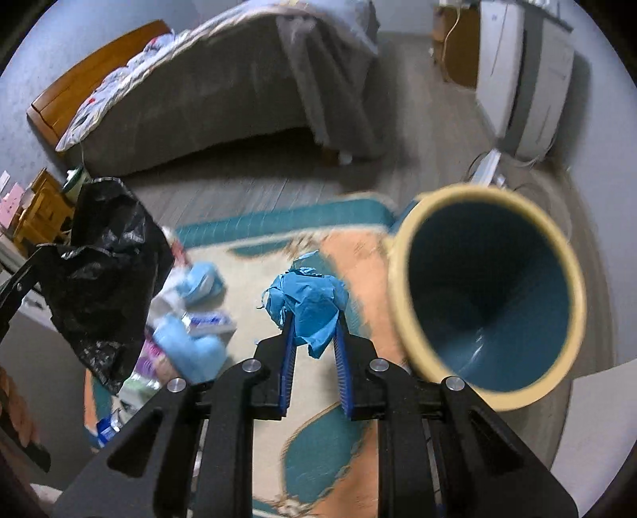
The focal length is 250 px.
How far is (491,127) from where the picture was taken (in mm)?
636

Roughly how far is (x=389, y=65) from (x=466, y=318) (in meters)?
1.560

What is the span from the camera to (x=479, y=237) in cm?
29.0

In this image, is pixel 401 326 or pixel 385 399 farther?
pixel 401 326

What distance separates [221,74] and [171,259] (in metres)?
0.634

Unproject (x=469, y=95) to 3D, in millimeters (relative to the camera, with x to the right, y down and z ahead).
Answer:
(784, -840, 844)

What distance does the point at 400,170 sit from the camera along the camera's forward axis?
2.113 ft

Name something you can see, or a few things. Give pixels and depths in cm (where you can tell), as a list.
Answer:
- trash bin (414, 255)
- crumpled blue paper wad (308, 303): 10.4 cm

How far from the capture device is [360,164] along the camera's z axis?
0.682 metres

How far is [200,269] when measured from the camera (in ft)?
0.903

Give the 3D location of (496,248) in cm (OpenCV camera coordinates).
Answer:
(26.5, -1.8, 28.8)

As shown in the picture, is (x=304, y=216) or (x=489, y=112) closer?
(x=304, y=216)

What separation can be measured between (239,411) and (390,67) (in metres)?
1.718

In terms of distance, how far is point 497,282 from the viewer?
1.061ft

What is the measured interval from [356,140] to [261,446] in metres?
0.693

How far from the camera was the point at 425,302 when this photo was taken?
1.352 feet

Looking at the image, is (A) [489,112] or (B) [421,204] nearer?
(B) [421,204]

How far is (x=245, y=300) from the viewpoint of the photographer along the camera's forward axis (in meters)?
0.274
